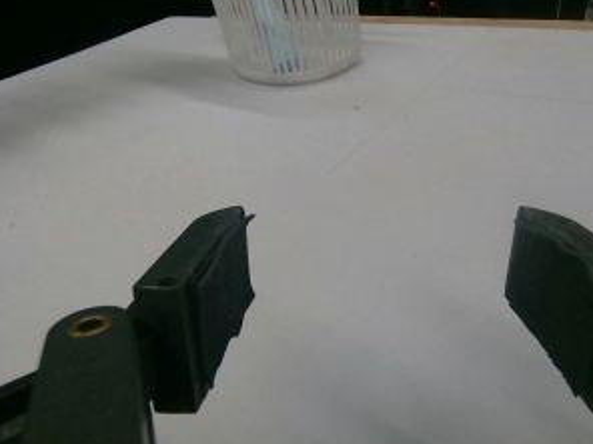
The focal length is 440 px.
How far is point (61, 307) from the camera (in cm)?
19.8
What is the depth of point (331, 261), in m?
0.196
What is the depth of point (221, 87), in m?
0.395
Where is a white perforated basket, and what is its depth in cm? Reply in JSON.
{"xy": [289, 25], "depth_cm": 33.2}
